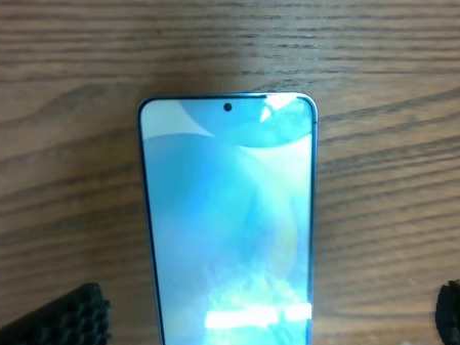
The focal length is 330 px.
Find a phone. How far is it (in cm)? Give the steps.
Pixel: (228, 143)
Edges: (150, 230), (311, 230)
Size in pixels = 311 − 150 = 161 px
Physical size ≈ 7.3 cm
Distance from the camera = focal length × physical size / size in pixels = 330 × 7.3 / 161 = 15.0 cm
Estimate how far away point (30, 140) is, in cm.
14.0
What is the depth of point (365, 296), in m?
0.179
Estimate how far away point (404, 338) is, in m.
0.190
